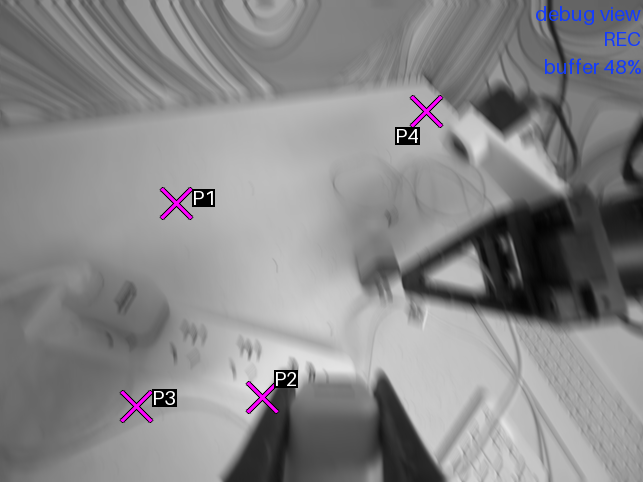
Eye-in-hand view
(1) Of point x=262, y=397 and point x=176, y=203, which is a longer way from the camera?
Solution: point x=176, y=203
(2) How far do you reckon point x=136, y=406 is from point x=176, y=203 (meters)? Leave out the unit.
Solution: 0.162
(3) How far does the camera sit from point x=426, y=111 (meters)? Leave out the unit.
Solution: 0.525
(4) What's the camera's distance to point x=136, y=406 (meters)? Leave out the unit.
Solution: 0.189
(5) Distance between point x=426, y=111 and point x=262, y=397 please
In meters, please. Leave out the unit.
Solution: 0.541
